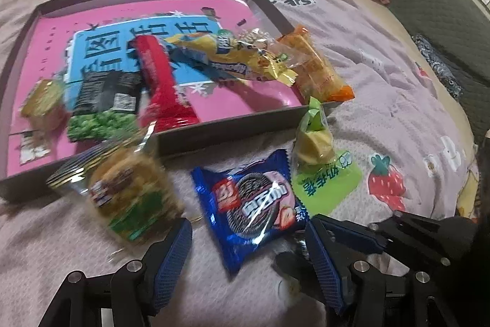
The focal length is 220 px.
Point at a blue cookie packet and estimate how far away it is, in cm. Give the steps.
Pixel: (250, 204)
Opposite edges: (208, 222), (294, 193)
Apparent size = sqrt((294 - 208)^2 + (222 - 193)^2) = 91 px
Actual size: about 6.1 cm
Distance from the camera = focal length * actual size / apparent size = 220 * 6.1 / 91 = 14.7 cm
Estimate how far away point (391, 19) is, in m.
0.805
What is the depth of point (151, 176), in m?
0.101
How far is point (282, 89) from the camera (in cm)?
20.8
